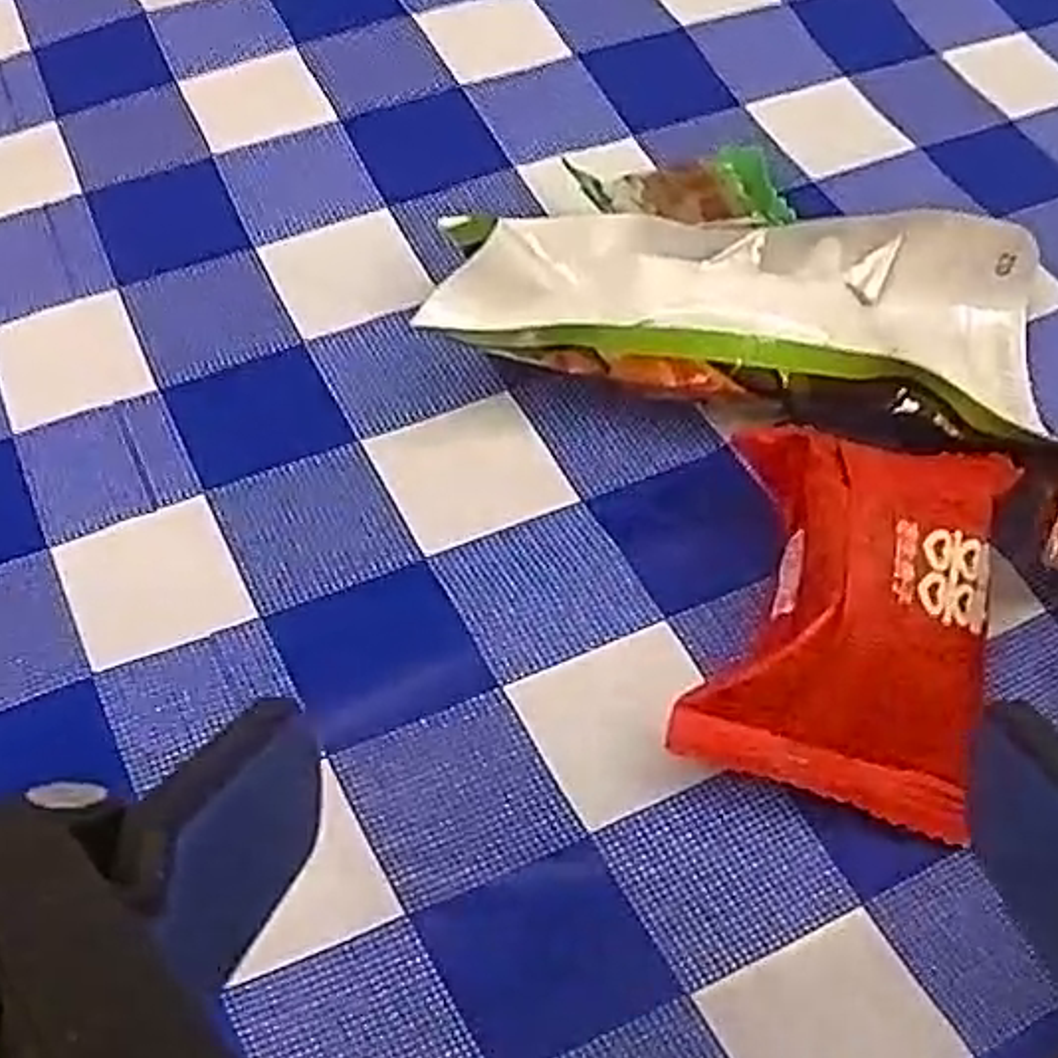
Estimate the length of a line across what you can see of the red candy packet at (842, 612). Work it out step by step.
Real size ≈ 5.3 cm
Opposite edges: (816, 793), (866, 446)
Apparent size = √((866 − 816)² + (793 − 446)²) = 351 px
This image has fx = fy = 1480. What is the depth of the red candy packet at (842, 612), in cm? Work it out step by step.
Depth = focal length × real size / apparent size = 1480 × 5.3 / 351 = 22.3 cm
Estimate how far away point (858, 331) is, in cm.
25.2
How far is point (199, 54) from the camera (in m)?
0.321
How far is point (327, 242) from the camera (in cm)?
28.3
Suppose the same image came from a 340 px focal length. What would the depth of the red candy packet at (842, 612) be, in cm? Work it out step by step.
Depth = focal length × real size / apparent size = 340 × 5.3 / 351 = 5.1 cm
